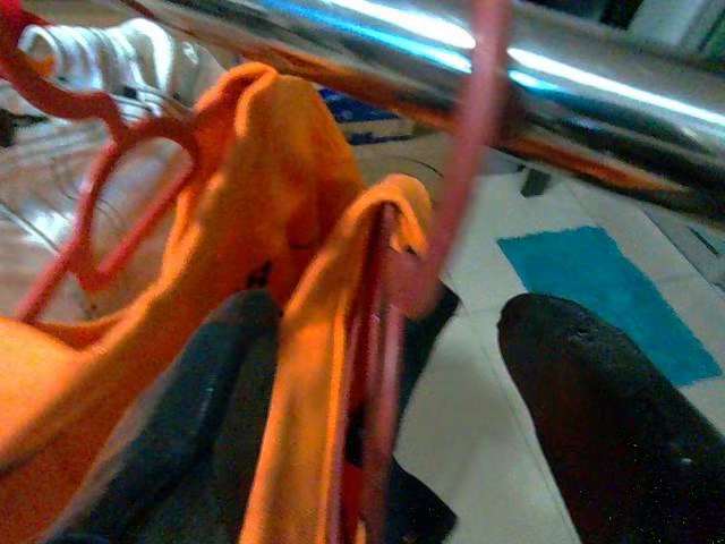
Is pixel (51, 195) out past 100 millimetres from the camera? yep
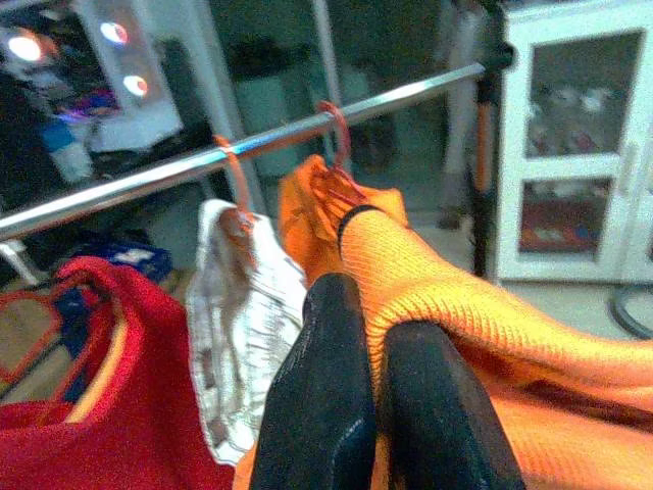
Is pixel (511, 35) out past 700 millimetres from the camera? yep
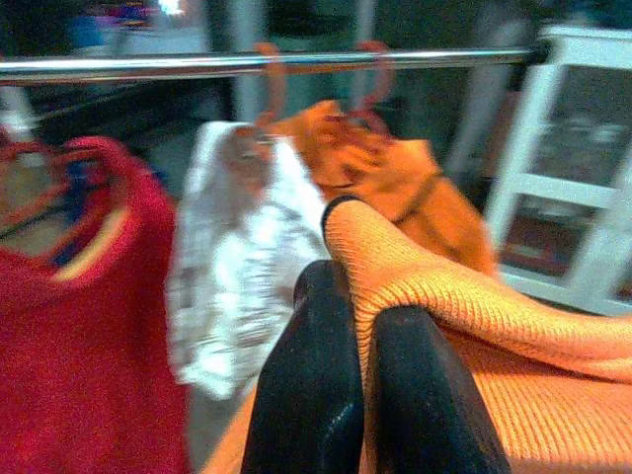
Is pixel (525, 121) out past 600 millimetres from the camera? yep
